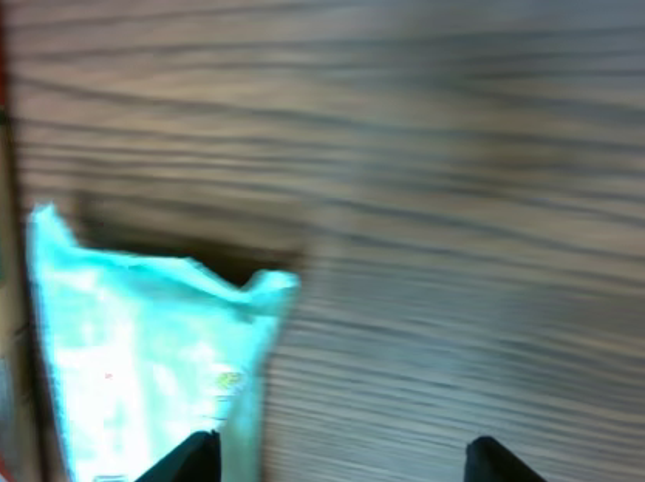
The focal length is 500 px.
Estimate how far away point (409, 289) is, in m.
0.150
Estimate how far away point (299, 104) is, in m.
0.136
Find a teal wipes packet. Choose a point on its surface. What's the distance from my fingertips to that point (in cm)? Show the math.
Where the fingertips would meet: at (345, 460), depth ~ 9.5 cm
Teal wipes packet: at (156, 334), depth ~ 14.6 cm
Forward = object depth - fingertip depth = 14.6 - 9.5 = 5.1 cm
Right of the fingertips ~ -5.5 cm
Down from the fingertips ~ -1.8 cm
Total distance = sqrt(forward**2 + right**2 + down**2) = sqrt(5.1**2 + (-5.5)**2 + (-1.8)**2) = 7.7 cm
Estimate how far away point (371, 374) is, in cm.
16.4
